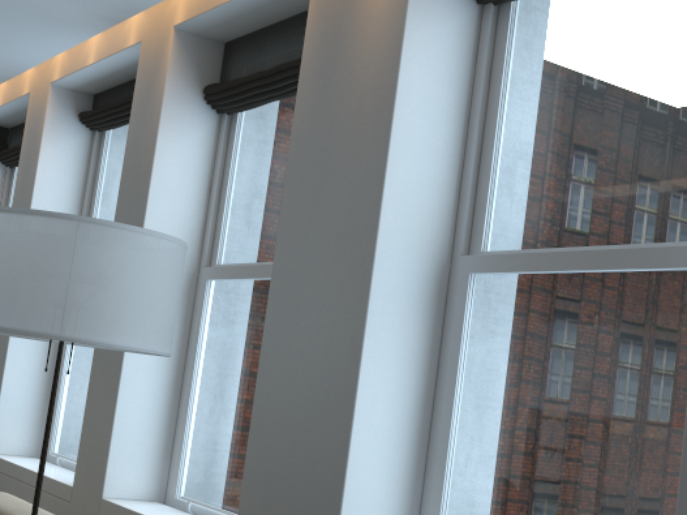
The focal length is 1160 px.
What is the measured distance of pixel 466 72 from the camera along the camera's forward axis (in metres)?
4.15

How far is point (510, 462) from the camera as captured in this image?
3.65 meters

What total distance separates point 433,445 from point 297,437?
49 centimetres

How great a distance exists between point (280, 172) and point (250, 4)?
0.77 m

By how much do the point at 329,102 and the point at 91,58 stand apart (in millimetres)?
2823

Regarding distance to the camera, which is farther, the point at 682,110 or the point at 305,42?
the point at 305,42

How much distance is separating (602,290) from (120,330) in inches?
56.9

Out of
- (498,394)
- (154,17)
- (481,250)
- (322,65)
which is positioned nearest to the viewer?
(498,394)

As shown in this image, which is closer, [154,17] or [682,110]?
[682,110]

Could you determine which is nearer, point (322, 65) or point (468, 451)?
point (468, 451)

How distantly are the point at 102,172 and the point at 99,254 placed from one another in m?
4.04

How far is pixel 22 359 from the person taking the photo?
23.5 feet

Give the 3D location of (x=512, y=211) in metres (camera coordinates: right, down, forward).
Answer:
(0.58, -0.15, 3.92)

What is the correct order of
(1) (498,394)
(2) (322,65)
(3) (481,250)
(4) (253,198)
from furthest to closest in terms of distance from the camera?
(4) (253,198), (2) (322,65), (3) (481,250), (1) (498,394)

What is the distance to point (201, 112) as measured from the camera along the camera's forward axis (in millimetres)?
5838

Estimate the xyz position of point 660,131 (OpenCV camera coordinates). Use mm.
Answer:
(941, -375, 3419)

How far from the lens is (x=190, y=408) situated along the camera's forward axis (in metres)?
5.63

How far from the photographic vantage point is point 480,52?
4.16m

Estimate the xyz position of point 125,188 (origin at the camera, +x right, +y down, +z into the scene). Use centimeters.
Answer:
(-111, -35, 593)

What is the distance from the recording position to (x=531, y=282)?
12.2 feet

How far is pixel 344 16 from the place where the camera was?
14.3 ft

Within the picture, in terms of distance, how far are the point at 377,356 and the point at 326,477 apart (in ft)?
1.47

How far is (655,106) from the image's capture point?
3.45 m
